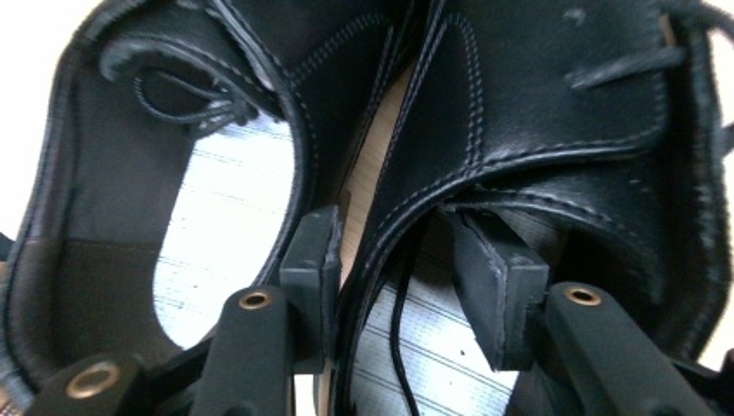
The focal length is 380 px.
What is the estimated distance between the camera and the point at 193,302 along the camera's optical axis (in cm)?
18.6

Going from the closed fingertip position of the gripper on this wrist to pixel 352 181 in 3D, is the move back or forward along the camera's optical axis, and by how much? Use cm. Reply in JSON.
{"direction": "forward", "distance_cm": 6.7}

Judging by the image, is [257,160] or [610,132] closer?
[610,132]

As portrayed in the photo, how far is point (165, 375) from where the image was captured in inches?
2.45

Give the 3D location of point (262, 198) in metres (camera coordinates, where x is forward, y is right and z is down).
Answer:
(0.184, -0.051, -0.004)

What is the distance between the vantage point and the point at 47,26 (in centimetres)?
20.9

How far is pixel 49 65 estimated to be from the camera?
207mm

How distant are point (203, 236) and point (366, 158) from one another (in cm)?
8.9

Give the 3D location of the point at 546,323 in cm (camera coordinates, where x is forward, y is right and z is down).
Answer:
(6.7, 3.2, 2.1)

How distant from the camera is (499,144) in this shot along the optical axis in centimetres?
6.9

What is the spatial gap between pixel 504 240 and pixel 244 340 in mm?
54

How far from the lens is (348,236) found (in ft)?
0.58

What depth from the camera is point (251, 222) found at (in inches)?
7.26

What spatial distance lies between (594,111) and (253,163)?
152mm

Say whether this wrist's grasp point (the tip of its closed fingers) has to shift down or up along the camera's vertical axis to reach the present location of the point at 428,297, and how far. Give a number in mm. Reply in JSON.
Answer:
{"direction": "down", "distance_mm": 34}

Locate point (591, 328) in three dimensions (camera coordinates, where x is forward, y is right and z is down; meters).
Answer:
(0.060, 0.036, 0.019)

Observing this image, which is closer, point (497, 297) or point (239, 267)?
point (497, 297)

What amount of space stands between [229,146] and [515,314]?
157mm

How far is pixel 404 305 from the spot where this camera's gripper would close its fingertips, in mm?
70

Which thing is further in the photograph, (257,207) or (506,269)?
(257,207)

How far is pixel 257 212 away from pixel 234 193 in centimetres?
1.5

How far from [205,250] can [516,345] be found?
157 millimetres

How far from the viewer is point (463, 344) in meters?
0.17

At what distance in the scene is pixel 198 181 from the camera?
0.19m

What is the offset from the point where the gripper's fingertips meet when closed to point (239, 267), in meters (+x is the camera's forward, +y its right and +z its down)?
(0.072, -0.071, 0.023)
